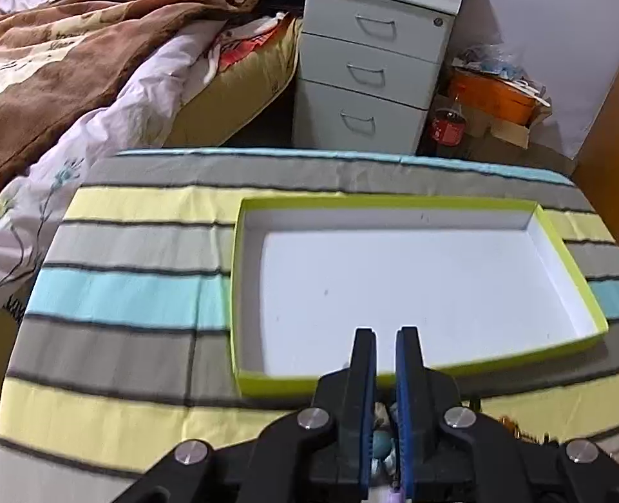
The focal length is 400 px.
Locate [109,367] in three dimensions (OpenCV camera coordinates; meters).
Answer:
(-0.140, 0.078, 0.240)

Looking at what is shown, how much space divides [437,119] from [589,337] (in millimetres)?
980

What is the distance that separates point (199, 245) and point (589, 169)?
1.37 meters

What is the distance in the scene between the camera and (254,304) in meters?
0.28

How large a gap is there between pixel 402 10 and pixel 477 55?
1.601ft

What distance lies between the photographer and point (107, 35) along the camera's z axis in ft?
2.46

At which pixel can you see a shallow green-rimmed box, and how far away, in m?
(577, 290), 0.279 m

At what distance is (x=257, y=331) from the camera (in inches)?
10.47

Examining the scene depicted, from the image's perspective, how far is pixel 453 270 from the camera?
0.31 metres

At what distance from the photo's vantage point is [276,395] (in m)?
0.23

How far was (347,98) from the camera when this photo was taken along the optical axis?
3.410 ft

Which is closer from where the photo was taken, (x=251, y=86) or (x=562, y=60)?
(x=251, y=86)

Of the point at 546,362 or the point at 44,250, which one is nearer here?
the point at 546,362

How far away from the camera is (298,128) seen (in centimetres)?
116.6

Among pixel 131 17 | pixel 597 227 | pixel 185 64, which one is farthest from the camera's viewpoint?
pixel 131 17

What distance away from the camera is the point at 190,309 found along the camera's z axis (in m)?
0.28

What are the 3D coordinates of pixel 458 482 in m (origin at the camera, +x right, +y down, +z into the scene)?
(0.026, 0.045, 0.063)

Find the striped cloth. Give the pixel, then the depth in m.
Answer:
[120, 361], 0.244 m

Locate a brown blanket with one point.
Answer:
[36, 51]

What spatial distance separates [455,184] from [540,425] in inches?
10.29
